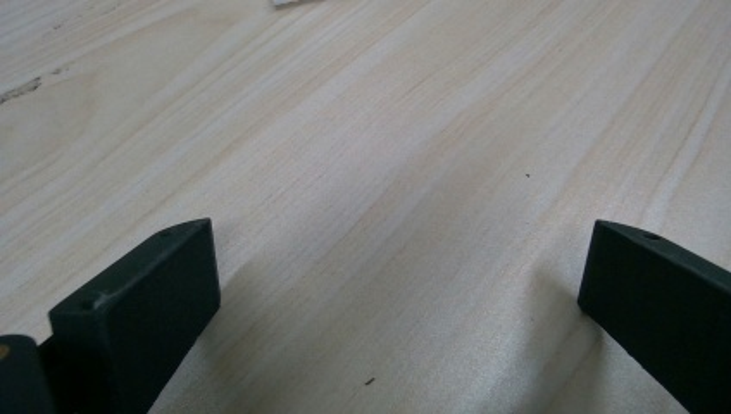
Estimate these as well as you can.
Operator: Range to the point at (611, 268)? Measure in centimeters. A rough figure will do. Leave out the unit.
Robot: 8
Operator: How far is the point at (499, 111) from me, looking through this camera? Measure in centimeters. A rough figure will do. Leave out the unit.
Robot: 13
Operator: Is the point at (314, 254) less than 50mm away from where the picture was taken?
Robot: no
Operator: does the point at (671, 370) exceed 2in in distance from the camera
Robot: yes
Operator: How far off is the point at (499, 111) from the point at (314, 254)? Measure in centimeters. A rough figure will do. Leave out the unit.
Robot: 8
